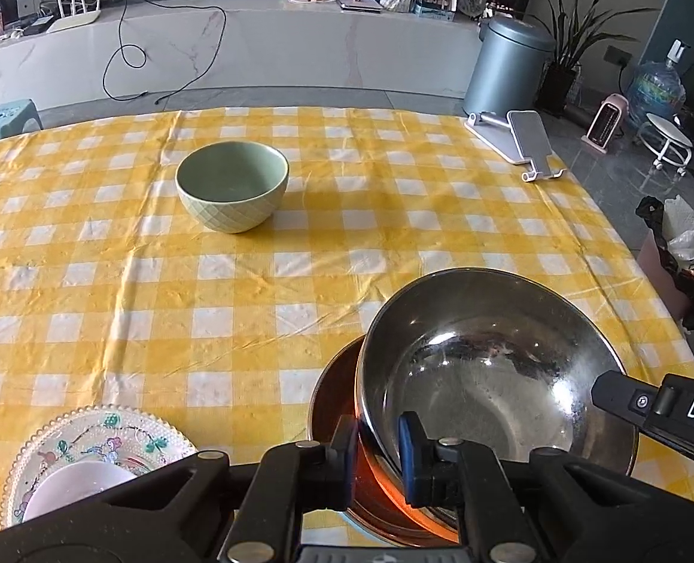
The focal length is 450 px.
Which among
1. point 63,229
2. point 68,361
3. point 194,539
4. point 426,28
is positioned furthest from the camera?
point 426,28

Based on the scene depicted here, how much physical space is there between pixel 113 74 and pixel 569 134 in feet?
5.510

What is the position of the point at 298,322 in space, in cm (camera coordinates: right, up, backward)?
(-3.4, -2.9, -31.5)

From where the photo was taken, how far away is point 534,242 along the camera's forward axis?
412mm

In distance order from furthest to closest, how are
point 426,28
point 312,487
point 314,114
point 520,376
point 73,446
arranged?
point 426,28, point 314,114, point 73,446, point 520,376, point 312,487

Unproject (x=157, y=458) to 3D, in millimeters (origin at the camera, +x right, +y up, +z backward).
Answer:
(-111, -99, -226)

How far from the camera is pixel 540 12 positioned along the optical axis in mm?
1485

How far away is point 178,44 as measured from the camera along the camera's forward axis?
1228 mm

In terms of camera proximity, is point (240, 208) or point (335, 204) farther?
point (335, 204)

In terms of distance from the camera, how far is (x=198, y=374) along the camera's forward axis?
0.912 ft

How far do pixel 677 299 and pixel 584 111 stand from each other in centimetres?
121.0

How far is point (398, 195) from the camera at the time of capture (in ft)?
1.411

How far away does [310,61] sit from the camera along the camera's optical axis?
136.7 centimetres

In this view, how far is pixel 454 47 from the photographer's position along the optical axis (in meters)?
1.395

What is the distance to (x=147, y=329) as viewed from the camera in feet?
0.969

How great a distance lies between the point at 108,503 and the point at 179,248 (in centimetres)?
30.5

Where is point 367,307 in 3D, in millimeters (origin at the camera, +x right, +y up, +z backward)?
(15, -19, -332)

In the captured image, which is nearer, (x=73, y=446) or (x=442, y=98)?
(x=73, y=446)

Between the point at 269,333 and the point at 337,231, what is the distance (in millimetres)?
119

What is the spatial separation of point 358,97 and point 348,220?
119.0cm

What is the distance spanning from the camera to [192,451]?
22.5 cm

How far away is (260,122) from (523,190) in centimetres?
31.4
